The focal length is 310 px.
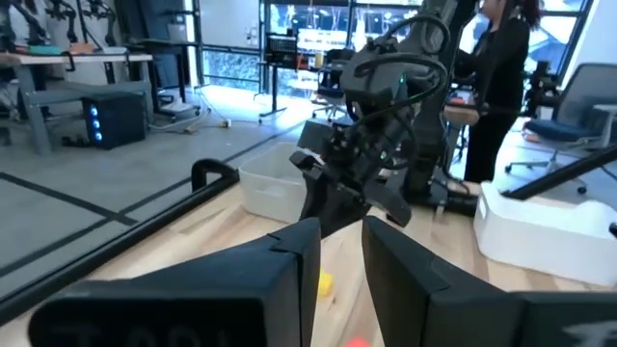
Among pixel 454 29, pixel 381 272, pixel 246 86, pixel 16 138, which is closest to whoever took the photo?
pixel 381 272

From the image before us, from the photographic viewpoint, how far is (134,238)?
0.45 m

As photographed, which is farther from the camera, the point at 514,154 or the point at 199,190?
the point at 514,154

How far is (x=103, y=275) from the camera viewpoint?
0.40m

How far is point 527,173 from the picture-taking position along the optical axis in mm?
3076

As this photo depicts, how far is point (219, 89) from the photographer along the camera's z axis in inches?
188.23

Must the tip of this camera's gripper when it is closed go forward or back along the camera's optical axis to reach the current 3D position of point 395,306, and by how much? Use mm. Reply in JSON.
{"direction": "back", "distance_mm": 37}

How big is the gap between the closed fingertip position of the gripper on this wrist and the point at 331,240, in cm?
40.3

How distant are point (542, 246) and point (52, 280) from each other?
0.64 m

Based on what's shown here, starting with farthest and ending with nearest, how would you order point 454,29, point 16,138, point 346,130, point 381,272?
1. point 16,138
2. point 454,29
3. point 346,130
4. point 381,272

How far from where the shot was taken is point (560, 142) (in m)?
3.06

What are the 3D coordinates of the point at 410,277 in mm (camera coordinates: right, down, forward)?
(20, 21, 65)

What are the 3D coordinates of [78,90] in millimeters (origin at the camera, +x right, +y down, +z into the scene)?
(-2329, -863, 3085)

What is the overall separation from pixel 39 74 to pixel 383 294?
3941 millimetres

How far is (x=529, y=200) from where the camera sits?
56.5 centimetres

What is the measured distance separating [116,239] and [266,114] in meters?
4.16

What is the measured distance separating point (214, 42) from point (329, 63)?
1969mm

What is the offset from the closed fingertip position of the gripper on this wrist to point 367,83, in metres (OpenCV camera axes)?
(0.045, -0.111, 0.197)

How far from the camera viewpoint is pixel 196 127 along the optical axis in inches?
154.20

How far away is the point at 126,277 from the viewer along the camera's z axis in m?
0.40

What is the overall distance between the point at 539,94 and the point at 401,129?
5.414ft

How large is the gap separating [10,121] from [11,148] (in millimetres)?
382

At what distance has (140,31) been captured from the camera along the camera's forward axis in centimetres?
396.2

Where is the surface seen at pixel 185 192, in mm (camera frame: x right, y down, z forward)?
(-962, 120, 2376)

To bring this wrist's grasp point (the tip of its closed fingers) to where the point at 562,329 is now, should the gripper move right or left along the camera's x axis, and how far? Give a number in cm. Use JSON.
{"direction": "right", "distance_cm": 1.9}

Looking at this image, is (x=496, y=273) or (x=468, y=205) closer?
(x=496, y=273)

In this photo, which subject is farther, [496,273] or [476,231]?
[476,231]
